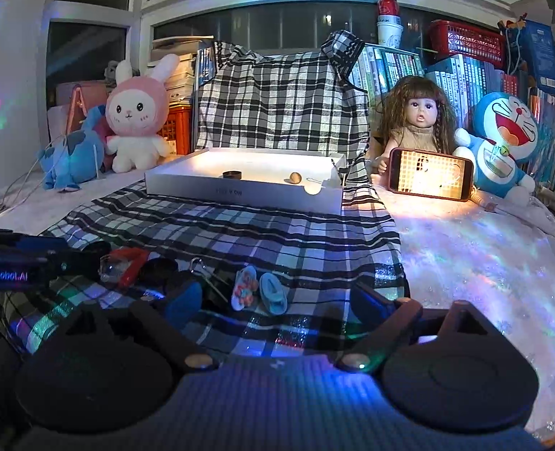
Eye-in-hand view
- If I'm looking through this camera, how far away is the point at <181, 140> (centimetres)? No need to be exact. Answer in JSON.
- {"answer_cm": 65}
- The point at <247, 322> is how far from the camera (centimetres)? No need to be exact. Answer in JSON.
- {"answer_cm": 17}
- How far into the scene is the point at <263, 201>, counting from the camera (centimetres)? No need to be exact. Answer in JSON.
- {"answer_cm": 35}
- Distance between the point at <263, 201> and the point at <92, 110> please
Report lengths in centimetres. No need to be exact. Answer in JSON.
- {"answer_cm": 52}
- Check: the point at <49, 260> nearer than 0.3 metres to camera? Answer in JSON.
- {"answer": true}
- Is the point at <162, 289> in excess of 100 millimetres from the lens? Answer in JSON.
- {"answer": true}
